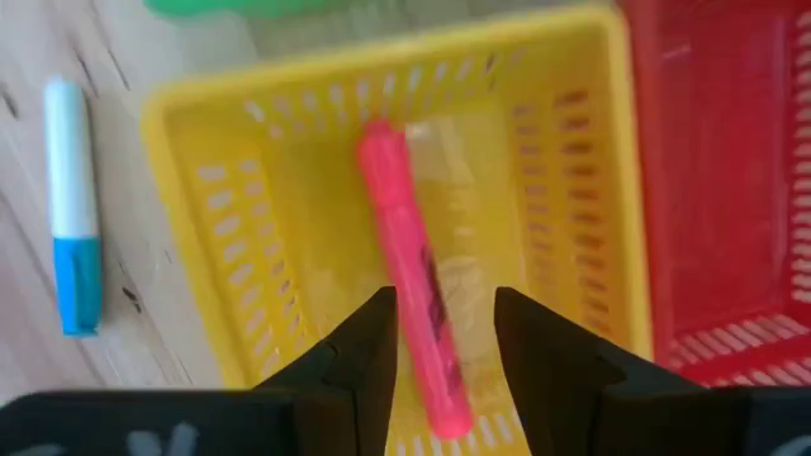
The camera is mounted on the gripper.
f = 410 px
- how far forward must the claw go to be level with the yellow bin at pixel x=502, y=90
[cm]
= 5.3
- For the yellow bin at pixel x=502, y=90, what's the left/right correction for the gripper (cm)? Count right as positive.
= 2.2
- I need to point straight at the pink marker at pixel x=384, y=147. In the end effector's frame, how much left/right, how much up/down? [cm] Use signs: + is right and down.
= -1.8, -3.4
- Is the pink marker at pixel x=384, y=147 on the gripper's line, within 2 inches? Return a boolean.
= true
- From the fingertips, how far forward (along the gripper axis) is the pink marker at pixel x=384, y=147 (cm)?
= 3.7
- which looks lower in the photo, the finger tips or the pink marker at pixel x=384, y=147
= the finger tips
